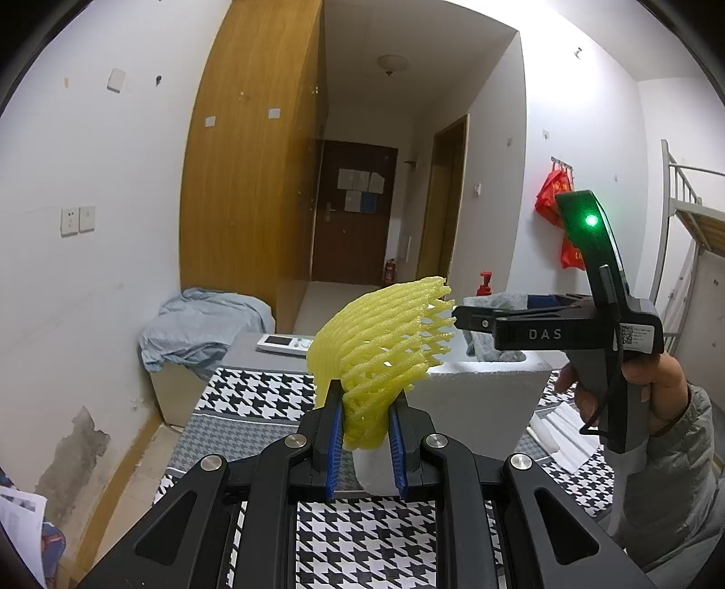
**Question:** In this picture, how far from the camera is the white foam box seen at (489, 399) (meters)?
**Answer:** 0.210 meters

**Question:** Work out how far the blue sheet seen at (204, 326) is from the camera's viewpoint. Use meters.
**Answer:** 1.057 meters

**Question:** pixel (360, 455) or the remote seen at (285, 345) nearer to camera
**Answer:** pixel (360, 455)

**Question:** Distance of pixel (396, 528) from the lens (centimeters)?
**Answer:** 21.2 centimeters

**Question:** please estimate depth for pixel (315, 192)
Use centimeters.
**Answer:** 329.7 centimeters

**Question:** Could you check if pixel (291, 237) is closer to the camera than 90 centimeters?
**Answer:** no

